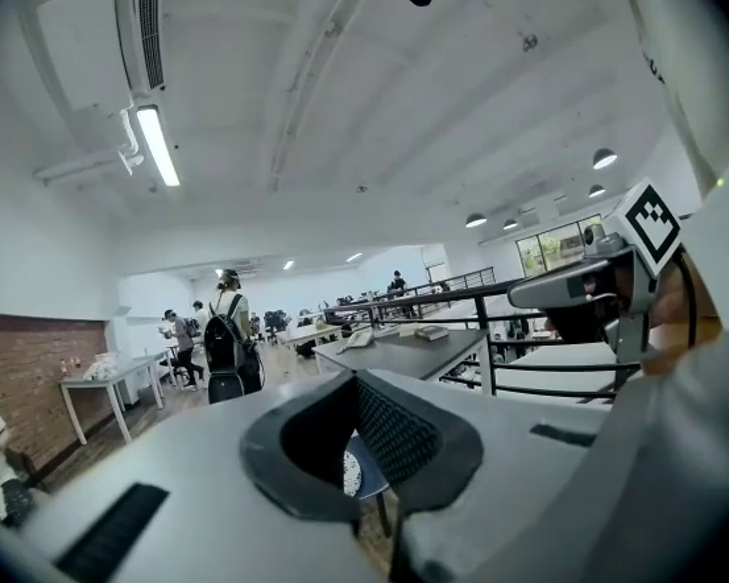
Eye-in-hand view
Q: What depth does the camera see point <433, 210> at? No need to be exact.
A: Looks like 554 centimeters.
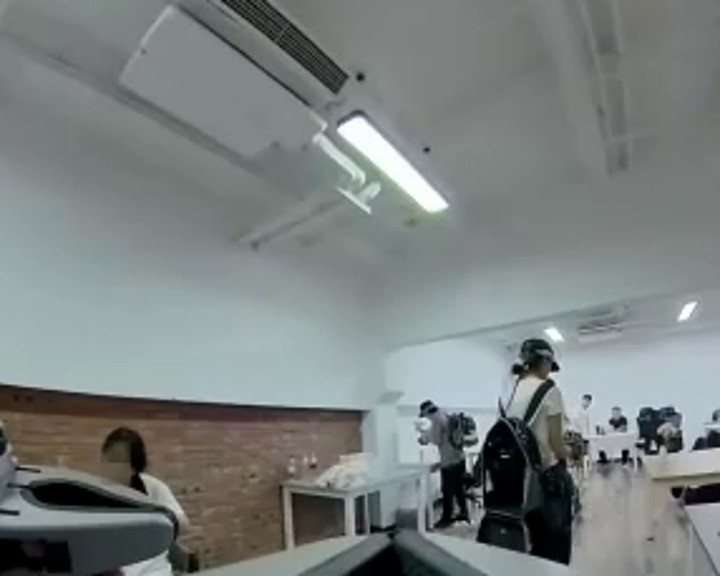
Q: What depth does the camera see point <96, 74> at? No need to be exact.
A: Looks like 205 centimeters.
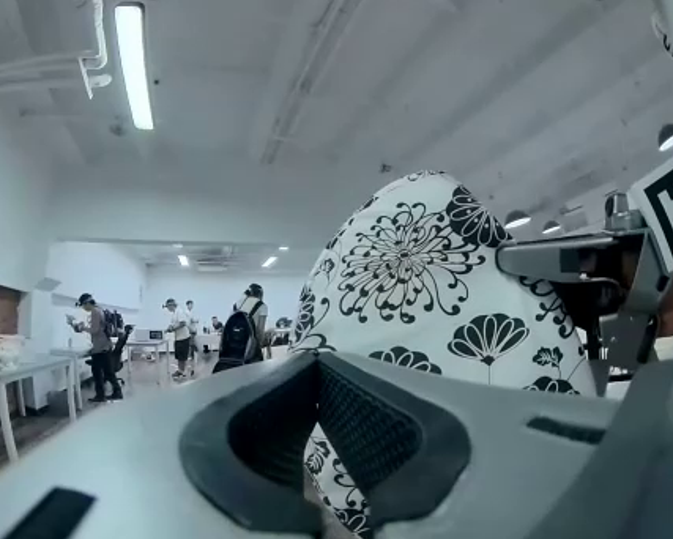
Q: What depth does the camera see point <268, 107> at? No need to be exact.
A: Looks like 211 centimeters.
